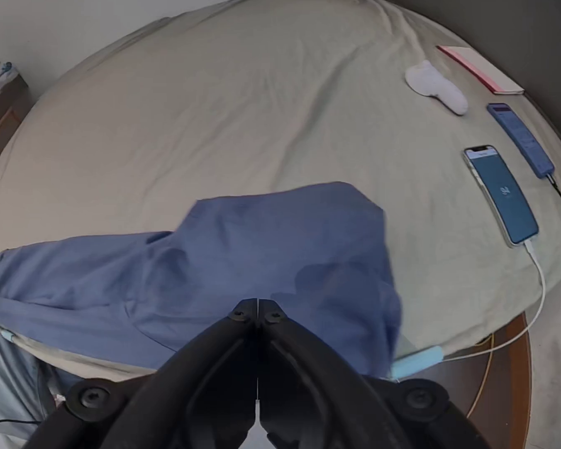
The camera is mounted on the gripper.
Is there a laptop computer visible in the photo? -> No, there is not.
Quick one: depth of the white sock seen at (437,93) (cm)? -> 30.9
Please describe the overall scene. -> A blue cloth is spread across a surface covered by a pale beige sheet, with a black gripper in the foreground. Towards the right are a white sock-shaped item, a red-and-white flat item resembling a notebook, and two phone-like devices, one of which is connected to a white cable. A wooden edge and part of the floor can be seen at the lower right.
Depth reading at the spot at pixel (122,37) (cm)? -> 85.6
Need depth of the spot at pixel (209,361) from the camera. Use cm. -> 6.3
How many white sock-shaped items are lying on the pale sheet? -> One.
